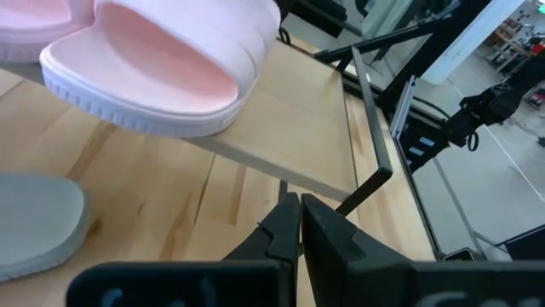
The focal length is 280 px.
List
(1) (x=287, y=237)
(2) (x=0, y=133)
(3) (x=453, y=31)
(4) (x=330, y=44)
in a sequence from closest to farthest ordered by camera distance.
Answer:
1. (1) (x=287, y=237)
2. (2) (x=0, y=133)
3. (3) (x=453, y=31)
4. (4) (x=330, y=44)

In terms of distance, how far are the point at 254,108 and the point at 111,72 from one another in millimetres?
97

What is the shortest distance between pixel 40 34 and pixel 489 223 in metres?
2.666

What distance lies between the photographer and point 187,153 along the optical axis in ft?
1.118

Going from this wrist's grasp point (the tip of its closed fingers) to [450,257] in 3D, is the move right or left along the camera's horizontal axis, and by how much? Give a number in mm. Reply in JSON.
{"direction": "right", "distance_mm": 244}

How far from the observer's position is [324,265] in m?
0.071

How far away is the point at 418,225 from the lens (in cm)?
45.2

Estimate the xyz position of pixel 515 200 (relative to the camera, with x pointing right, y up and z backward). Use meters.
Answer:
(2.234, -0.415, -2.530)

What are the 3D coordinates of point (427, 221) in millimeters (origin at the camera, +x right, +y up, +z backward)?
(262, -112, -469)

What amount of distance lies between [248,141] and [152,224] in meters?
0.154

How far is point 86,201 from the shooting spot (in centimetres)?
22.8

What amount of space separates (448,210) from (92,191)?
2.201 metres

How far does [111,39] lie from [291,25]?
2.304 ft

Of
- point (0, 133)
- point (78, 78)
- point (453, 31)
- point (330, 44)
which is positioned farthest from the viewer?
point (330, 44)

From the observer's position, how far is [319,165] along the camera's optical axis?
7.89 inches

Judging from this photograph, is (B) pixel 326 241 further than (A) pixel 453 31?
No

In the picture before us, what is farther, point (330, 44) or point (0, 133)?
point (330, 44)

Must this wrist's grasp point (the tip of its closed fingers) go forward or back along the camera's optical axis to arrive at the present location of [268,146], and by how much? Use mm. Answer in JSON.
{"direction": "forward", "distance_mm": 80}

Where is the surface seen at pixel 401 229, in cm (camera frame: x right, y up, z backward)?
(19.7, -11.5, -42.8)

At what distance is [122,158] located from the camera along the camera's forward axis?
0.978ft

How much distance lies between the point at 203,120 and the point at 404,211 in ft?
1.371

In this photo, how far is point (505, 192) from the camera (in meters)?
2.553

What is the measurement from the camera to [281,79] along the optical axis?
252mm

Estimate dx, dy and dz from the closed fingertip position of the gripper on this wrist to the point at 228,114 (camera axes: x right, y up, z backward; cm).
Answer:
(-3.8, 4.4, -5.7)

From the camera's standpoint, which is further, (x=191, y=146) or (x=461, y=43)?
(x=461, y=43)

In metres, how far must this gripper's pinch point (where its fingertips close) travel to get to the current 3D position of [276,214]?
0.028

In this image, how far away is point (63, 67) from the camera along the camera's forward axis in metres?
0.124
